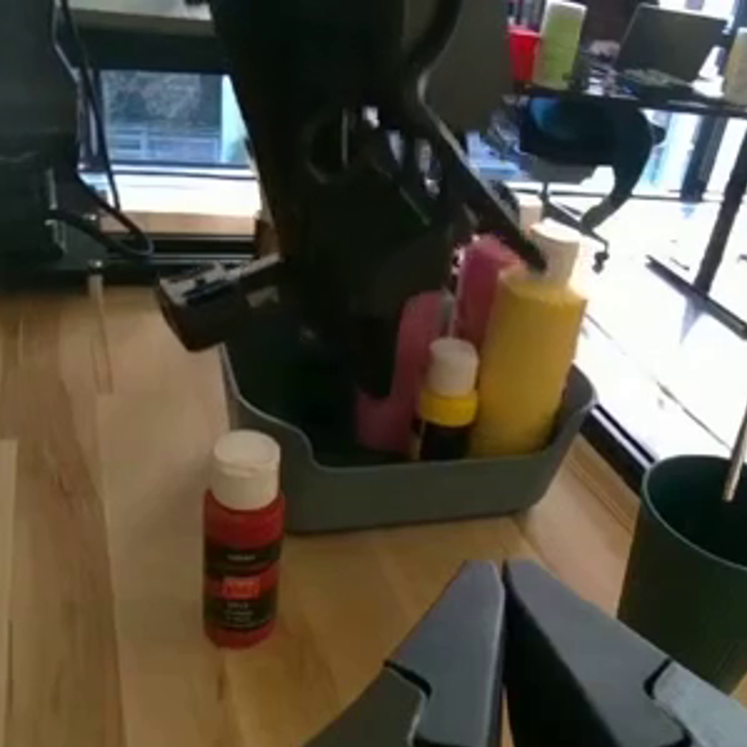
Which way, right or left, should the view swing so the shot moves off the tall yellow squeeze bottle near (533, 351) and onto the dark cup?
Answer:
right
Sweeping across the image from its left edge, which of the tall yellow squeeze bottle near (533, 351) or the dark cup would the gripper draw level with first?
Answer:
the tall yellow squeeze bottle
